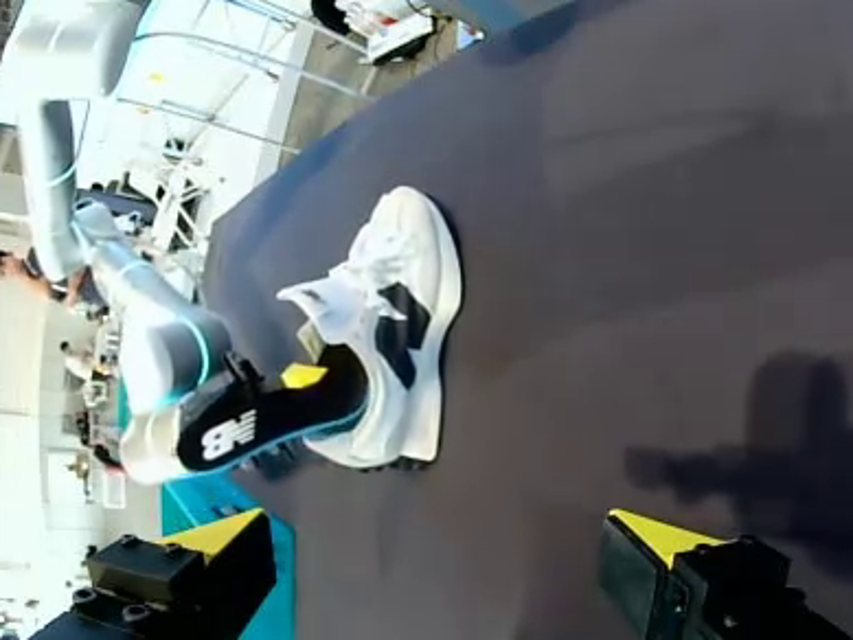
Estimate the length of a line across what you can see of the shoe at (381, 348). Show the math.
Physical size ≈ 22.4 cm
Edges: (360, 230), (401, 457)
Apparent size = √((401 - 360)² + (457 - 230)²) = 231 px
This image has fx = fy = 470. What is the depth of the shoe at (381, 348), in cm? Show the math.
Depth = focal length × physical size / apparent size = 470 × 22.4 / 231 = 45.6 cm
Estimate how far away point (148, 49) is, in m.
2.60
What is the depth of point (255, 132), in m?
2.92
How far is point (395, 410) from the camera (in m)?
0.42
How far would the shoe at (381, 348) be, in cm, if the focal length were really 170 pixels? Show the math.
Depth = focal length × physical size / apparent size = 170 × 22.4 / 231 = 16.5 cm
